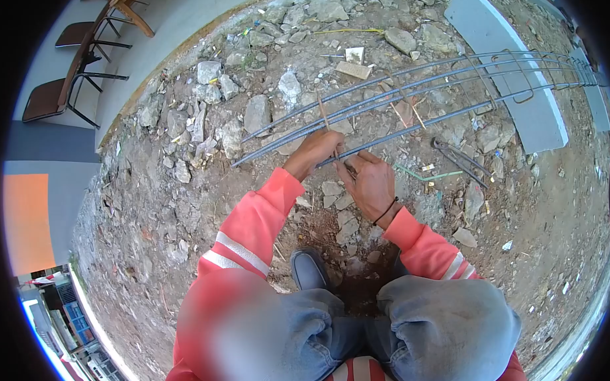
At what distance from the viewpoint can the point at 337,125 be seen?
0.533 metres

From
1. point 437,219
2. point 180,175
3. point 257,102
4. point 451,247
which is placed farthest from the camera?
point 180,175

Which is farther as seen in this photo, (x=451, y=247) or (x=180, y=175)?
(x=180, y=175)

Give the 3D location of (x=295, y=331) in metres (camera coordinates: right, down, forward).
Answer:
(-0.011, 0.130, 0.154)

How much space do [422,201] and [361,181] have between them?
279 mm

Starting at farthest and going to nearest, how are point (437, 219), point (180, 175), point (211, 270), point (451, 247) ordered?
1. point (180, 175)
2. point (437, 219)
3. point (451, 247)
4. point (211, 270)

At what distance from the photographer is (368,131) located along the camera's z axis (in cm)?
51.8

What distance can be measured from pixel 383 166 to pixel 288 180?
15.9 centimetres

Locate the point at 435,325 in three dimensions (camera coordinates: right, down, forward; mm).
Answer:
(101, 107, 108)

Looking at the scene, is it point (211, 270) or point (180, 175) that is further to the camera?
point (180, 175)

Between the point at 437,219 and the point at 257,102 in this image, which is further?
the point at 257,102

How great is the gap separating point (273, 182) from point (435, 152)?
45.6 cm

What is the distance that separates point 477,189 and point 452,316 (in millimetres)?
540

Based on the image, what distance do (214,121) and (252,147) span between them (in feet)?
0.700

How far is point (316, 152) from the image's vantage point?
0.335 meters

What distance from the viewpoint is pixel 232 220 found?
0.305 meters

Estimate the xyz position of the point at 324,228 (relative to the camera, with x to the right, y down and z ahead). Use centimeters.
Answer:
(5.3, 10.4, 55.1)

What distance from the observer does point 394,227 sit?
12.45 inches

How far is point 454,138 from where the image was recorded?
46.4 centimetres

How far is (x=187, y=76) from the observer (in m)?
0.710

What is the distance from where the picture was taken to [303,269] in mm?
524

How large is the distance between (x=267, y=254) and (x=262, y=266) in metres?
0.020

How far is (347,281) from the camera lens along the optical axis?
1.794 ft
